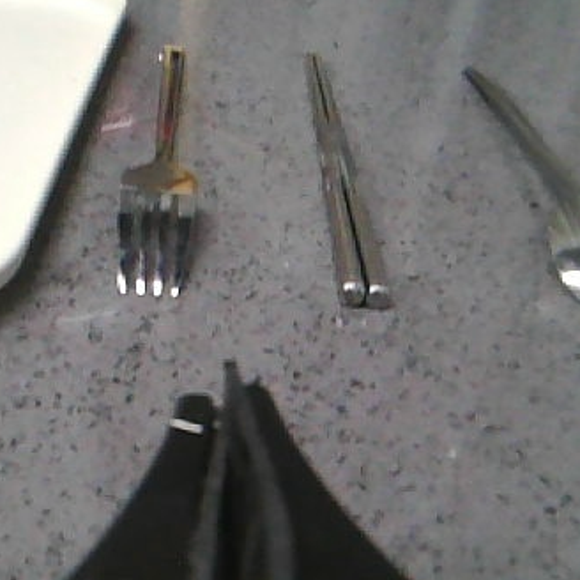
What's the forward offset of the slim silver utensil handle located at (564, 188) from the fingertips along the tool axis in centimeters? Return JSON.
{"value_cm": 19.4}
